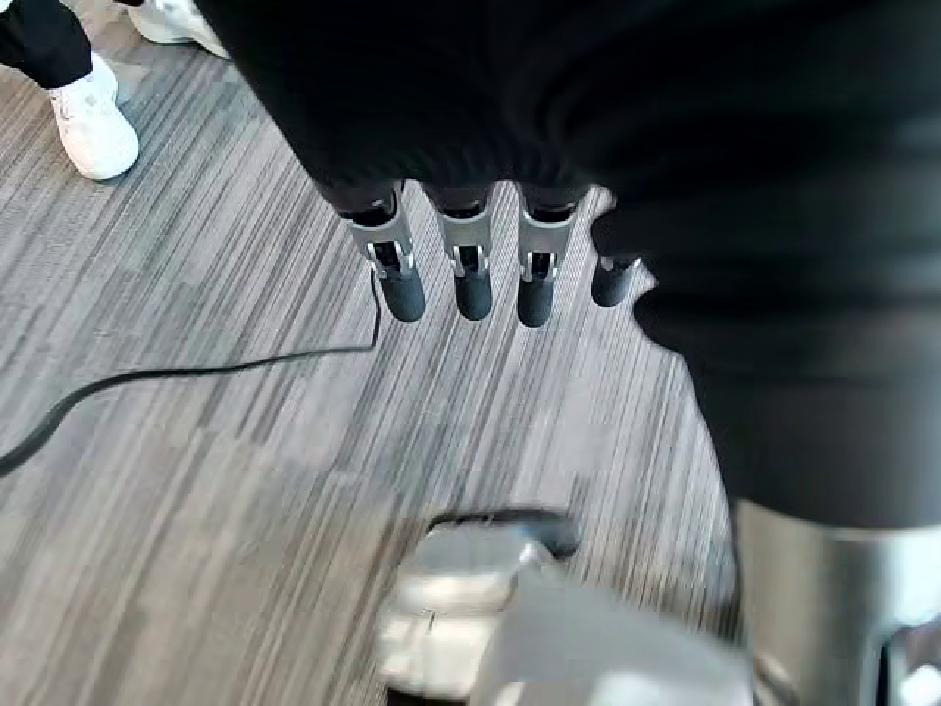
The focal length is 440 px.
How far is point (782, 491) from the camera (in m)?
0.070
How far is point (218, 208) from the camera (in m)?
0.729
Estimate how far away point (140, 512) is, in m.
0.606
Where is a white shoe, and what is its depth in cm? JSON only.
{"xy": [96, 127], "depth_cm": 70.6}
